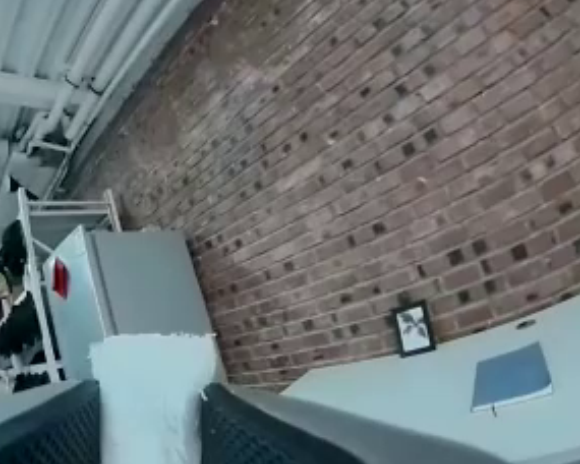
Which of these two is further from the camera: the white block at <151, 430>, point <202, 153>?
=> point <202, 153>
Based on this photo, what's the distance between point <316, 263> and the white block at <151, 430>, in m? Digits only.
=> 1.11
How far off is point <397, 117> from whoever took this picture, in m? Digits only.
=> 1.03
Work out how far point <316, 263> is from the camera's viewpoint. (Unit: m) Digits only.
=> 1.19
